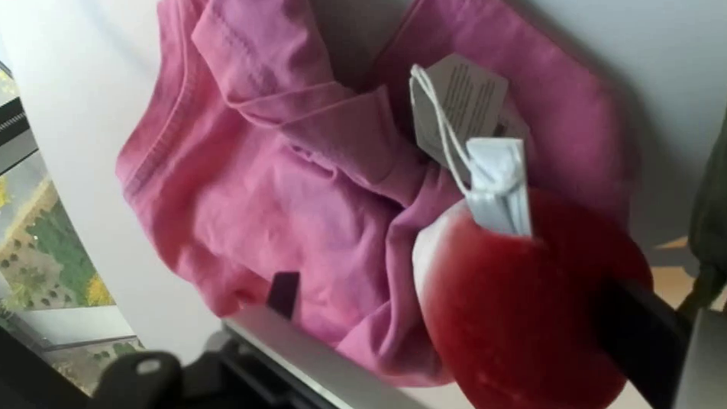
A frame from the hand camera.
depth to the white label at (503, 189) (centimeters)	15
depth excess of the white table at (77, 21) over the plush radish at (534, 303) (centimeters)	10
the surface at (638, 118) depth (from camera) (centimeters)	20
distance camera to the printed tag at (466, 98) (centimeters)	19
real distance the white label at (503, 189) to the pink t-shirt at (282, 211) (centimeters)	11
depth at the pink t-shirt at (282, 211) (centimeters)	23
